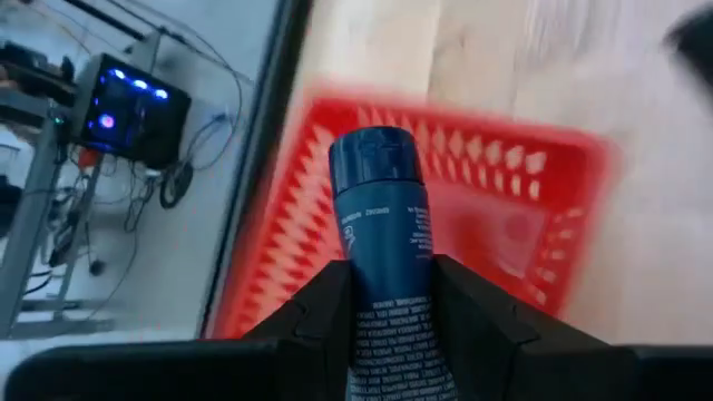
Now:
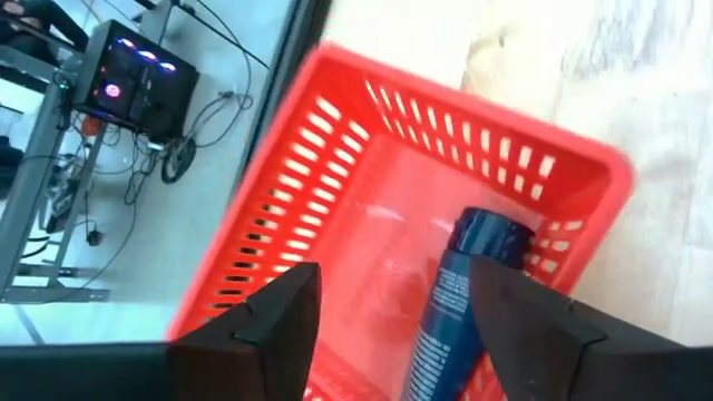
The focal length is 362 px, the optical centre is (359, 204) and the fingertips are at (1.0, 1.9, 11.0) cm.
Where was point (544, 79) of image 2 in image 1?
[501, 74]
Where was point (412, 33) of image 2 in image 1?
[383, 41]
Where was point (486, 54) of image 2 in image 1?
[450, 54]
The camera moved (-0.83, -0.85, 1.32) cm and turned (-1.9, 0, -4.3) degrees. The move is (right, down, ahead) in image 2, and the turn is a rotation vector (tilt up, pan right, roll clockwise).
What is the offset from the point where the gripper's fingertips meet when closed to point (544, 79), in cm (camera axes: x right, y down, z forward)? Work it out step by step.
Same point in image 1: (501, 74)
Lens distortion: small
Without the rotation = (501, 74) rotated by (1.9, 0, 4.3) degrees = (513, 72)
Shift in x = 513 - 544 = -31 px
Pixels from centre = 513 - 359 = 154 px
Depth = (focal length * move right - pixels from centre * move ahead) / shift = (362 * (-0.83) - 154 * 1.32) / (-31) = (-300.46 - 203.28) / (-31) = -503.74 / (-31) = 16.2 cm
Right of the camera = (x - centre x) * depth / focal length = (544 - 359) * 16.2 / 362 = 8.3 cm
Down from the camera = (y - centre y) * depth / focal length = (79 - 204) * 16.2 / 362 = -5.6 cm
From the fingertips = (right, down, depth) - fingertips = (8.3, -5.6, 16.2) - (1.0, 1.9, 11.0) = (7.3, -7.5, 5.2) cm
Would the fingertips close on that exact spot? no
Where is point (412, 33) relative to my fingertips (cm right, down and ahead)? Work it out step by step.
Same point in image 1: (383, 41)
Lens distortion: small
Without the rotation = (383, 41) rotated by (1.9, 0, 4.3) degrees = (396, 29)
Shift in x = 396 - 412 = -16 px
Pixels from centre = 396 - 359 = 37 px
Depth = (focal length * move right - pixels from centre * move ahead) / shift = (362 * (-0.83) - 37 * 1.32) / (-16) = (-300.46 - 48.84) / (-16) = -349.3 / (-16) = 21.8 cm
Right of the camera = (x - centre x) * depth / focal length = (412 - 359) * 21.8 / 362 = 3.2 cm
Down from the camera = (y - centre y) * depth / focal length = (33 - 204) * 21.8 / 362 = -10.3 cm
From the fingertips = (right, down, depth) - fingertips = (3.2, -10.3, 21.8) - (1.0, 1.9, 11.0) = (2.2, -12.2, 10.8) cm
Would the fingertips close on that exact spot? no
